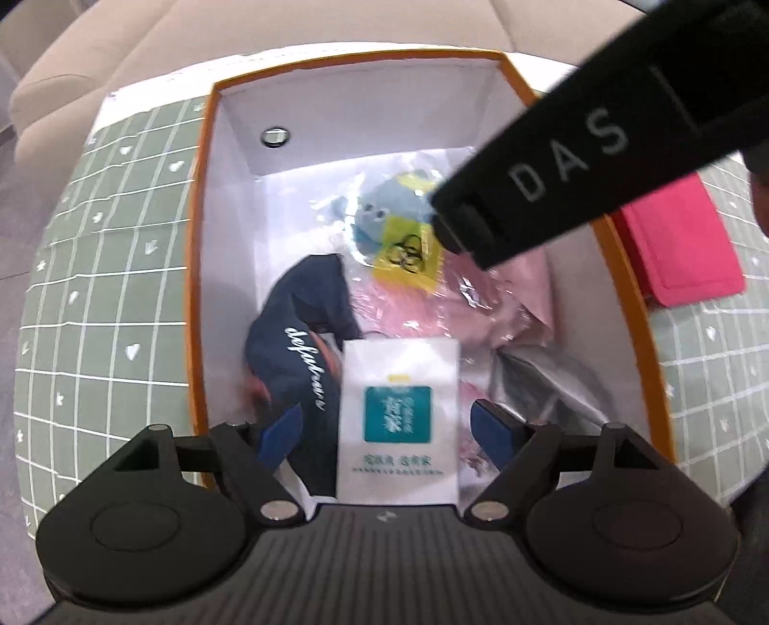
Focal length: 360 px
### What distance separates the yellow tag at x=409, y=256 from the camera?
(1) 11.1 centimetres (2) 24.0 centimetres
2

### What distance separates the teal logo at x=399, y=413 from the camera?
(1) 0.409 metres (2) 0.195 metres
2

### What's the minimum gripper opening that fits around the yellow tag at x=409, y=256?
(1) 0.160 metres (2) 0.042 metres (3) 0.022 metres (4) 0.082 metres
2

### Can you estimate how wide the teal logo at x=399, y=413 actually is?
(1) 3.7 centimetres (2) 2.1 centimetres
1

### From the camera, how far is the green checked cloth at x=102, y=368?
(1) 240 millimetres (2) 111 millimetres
1

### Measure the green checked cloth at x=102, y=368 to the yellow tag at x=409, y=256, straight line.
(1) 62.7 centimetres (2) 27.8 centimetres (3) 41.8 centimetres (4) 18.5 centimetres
2

